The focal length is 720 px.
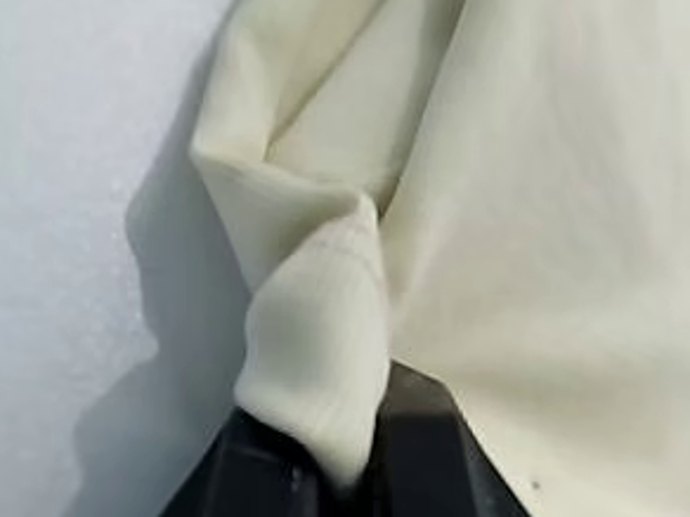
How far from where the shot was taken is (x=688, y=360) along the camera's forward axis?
0.123 m

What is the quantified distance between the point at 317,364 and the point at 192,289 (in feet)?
0.074

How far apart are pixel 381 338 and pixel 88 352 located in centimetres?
3.4

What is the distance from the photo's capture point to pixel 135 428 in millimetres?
83

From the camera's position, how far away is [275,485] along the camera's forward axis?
0.068m

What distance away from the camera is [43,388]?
8.0 cm

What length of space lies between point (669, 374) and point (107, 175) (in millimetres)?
94

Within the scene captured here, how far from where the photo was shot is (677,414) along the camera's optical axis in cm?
12.1

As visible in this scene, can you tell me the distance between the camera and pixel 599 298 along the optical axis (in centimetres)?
11.5

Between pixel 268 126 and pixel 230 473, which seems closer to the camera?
pixel 230 473

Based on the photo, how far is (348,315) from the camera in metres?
0.078

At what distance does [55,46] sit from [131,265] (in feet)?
0.090

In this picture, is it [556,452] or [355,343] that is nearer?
[355,343]

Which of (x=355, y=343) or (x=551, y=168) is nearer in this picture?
(x=355, y=343)

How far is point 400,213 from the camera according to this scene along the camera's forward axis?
9.9cm

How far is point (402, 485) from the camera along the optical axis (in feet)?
0.212

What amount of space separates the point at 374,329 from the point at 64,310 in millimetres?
36

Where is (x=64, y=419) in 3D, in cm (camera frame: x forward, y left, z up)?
(8.0, 3.2, -1.8)

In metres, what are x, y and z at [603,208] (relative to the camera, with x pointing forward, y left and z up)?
(0.117, -0.042, 0.008)

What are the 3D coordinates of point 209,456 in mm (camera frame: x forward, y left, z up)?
(73, 14, -21)

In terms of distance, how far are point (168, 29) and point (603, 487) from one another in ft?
0.304
